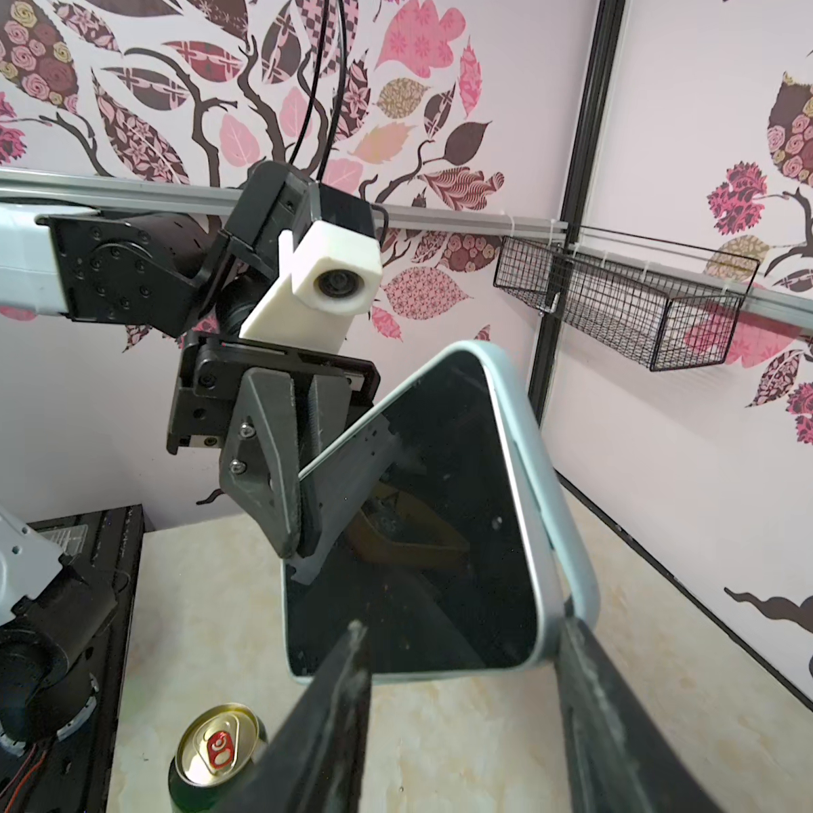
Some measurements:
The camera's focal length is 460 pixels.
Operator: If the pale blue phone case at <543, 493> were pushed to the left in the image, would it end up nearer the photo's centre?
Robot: yes
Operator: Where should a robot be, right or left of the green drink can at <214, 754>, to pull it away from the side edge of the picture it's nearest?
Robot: right
